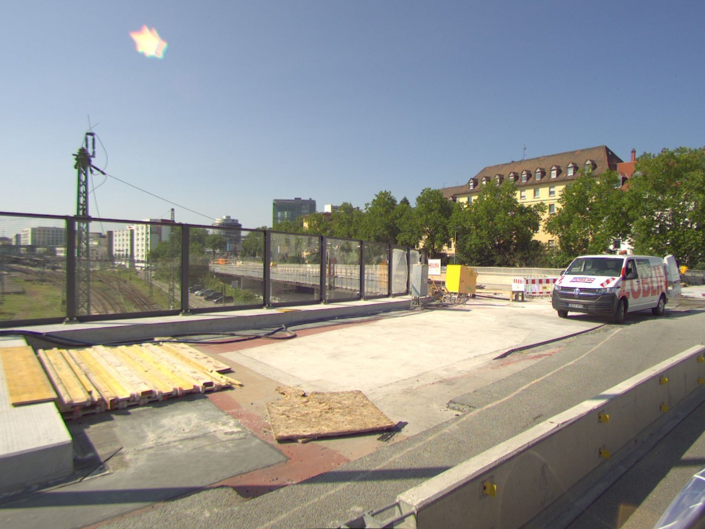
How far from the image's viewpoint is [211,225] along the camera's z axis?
31.3ft

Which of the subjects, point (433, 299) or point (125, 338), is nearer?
point (125, 338)

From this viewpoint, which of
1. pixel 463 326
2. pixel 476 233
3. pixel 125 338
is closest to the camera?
pixel 125 338

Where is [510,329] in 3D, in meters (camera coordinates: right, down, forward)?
(3.87, 1.52, 10.72)

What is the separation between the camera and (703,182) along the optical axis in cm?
4869

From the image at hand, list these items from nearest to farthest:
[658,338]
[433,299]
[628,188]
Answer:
[658,338]
[433,299]
[628,188]

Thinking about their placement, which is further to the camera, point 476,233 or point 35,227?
point 476,233

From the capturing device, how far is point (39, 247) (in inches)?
296

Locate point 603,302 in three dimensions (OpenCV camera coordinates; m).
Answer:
(7.07, 1.03, 12.24)

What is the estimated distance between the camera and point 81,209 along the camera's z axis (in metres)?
17.5

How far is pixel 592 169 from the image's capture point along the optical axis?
64.0 metres

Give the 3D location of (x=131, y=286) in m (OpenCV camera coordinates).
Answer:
(-4.20, 0.41, 8.40)

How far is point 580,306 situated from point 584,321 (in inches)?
17.3

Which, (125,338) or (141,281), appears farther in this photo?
(141,281)

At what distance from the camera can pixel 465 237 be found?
7651cm

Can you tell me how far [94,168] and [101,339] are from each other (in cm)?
1410

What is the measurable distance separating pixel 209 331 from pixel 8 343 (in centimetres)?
312

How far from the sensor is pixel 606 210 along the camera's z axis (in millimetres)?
59225

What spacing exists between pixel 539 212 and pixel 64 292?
77377 millimetres

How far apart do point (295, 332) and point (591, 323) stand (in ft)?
26.9

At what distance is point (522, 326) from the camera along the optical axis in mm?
11203

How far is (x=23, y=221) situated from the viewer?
7.34 meters

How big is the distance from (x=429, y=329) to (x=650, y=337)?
4.59 m
